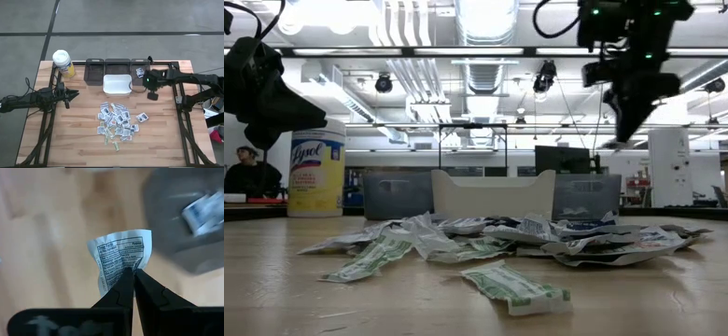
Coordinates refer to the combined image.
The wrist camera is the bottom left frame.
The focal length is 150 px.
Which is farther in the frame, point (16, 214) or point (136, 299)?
point (16, 214)

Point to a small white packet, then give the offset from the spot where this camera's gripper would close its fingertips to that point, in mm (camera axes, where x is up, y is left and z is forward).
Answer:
[122, 259], offset (13, 9, 13)

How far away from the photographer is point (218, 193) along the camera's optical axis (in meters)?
0.24

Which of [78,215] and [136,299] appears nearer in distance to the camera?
[136,299]

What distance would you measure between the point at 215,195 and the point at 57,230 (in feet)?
0.83

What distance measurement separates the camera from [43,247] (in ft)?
0.69

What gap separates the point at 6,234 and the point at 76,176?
0.384 ft

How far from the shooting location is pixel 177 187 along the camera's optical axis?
233 mm

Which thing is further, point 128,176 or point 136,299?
point 128,176

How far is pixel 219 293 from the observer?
0.895 feet

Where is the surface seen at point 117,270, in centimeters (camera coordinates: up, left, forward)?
(-1.4, -0.4, 12.1)

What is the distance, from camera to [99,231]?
221 mm

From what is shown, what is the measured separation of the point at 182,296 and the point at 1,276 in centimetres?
27.4

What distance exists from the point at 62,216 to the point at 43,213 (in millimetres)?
23

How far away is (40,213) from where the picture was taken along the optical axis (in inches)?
8.08

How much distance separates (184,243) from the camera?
24.7 cm

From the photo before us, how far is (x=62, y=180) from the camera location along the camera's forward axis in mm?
205

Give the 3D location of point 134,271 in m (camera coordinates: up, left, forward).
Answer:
(-0.013, -0.016, 0.103)
